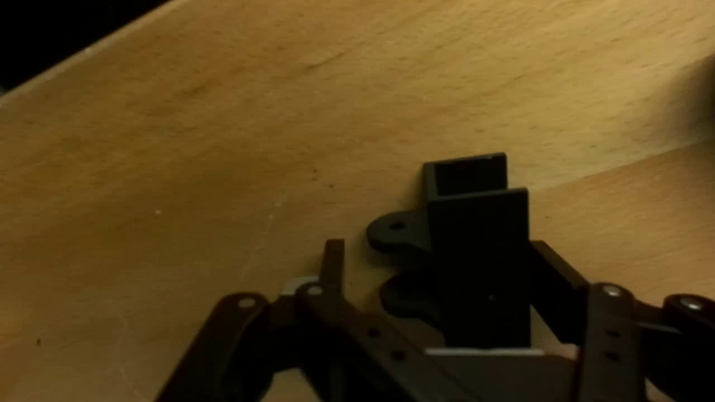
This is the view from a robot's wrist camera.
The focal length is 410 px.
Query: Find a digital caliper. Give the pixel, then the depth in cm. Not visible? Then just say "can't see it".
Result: can't see it
Query: Can the camera see the black bracket right now?
Result: Yes.
Query: Tell me how far into the scene the point at (468, 378) sits, measured from the camera. Measure in cm.
Result: 8.7 cm.
Query: Where in the image do you see a wooden table, and how far from the camera (in cm)? Not visible? Then just say "can't see it".
Result: (223, 167), 17.0 cm
